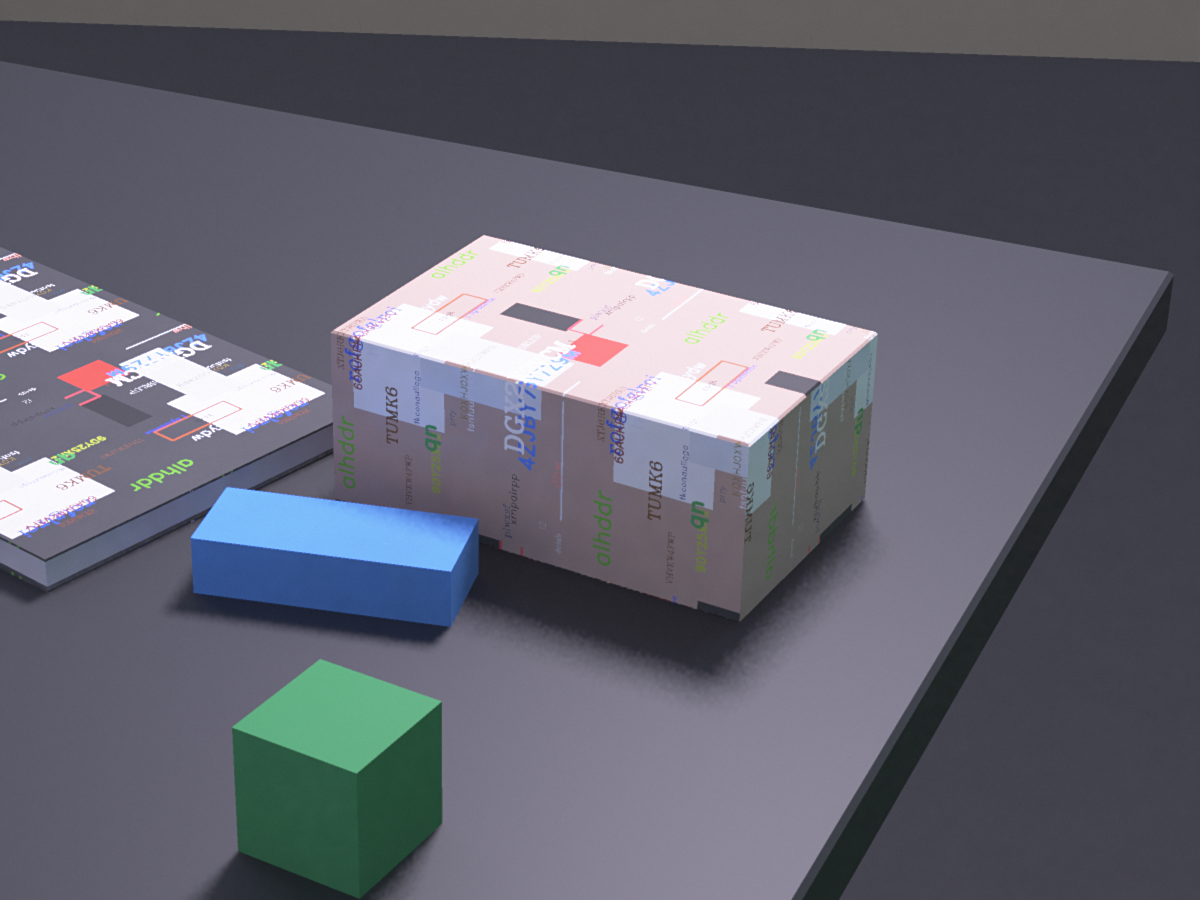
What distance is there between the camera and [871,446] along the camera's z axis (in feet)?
3.232

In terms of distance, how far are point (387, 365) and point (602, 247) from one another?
26.0cm

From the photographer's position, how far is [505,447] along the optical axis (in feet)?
2.922

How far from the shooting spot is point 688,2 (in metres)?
3.863

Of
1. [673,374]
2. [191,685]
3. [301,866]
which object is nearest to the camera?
[301,866]

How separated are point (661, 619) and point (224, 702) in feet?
0.482

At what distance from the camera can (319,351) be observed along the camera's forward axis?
104.6cm

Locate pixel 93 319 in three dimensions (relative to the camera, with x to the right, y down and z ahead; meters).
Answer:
(-0.197, -0.051, 1.037)

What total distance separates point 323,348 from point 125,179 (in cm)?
20.2

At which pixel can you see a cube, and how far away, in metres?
(338,777), 0.722 metres

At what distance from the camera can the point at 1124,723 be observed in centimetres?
231.9

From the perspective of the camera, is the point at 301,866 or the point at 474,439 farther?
the point at 474,439

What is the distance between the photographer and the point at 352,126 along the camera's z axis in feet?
4.153

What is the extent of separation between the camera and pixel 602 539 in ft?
2.905

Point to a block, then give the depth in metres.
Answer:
[336,556], 0.862 metres

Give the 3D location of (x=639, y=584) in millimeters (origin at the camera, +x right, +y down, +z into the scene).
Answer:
(13, 45, 885)

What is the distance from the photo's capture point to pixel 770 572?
884mm

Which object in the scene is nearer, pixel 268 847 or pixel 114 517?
pixel 268 847

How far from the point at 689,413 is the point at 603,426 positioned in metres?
0.029
